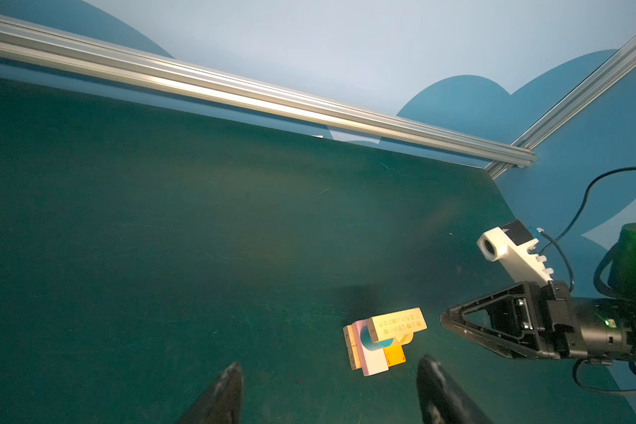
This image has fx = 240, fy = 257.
| tool tip to the pink bar seen at <373, 362> (centimetres) | 23.1 |
| the tan top bar seen at <398, 323> sideways distance from gripper (centimetres; use signs: + is right) | 8.4 |
| forward gap from the jaw tips along the tool axis to the tan top bar seen at <398, 323> (centimetres) | 14.6 |
